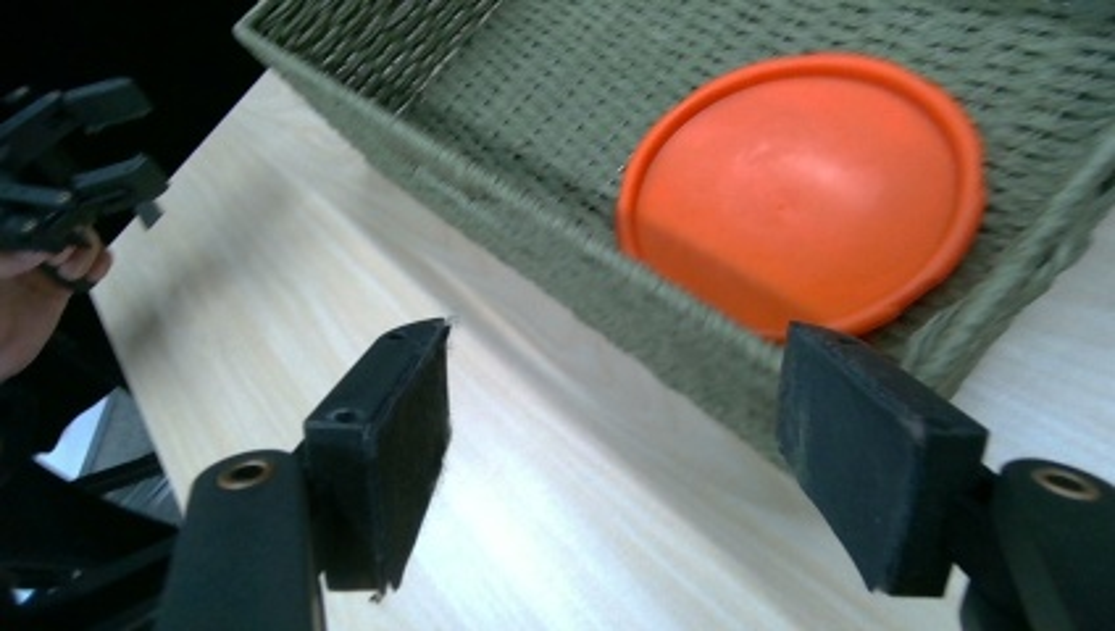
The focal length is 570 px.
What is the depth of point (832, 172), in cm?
24.8
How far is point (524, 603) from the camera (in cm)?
24.9
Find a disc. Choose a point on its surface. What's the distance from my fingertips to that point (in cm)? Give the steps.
Where the fingertips would meet: pixel (602, 348), depth: about 11.2 cm
Disc: pixel (803, 185), depth: about 25.2 cm
Forward = object depth - fingertip depth = 25.2 - 11.2 = 14.0 cm
Right of the fingertips: about 10.0 cm
Down from the fingertips: about -6.4 cm
Total distance = sqrt(forward^2 + right^2 + down^2) = sqrt(14.0^2 + 10.0^2 + (-6.4)^2) = 18.4 cm
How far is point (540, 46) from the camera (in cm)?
39.0
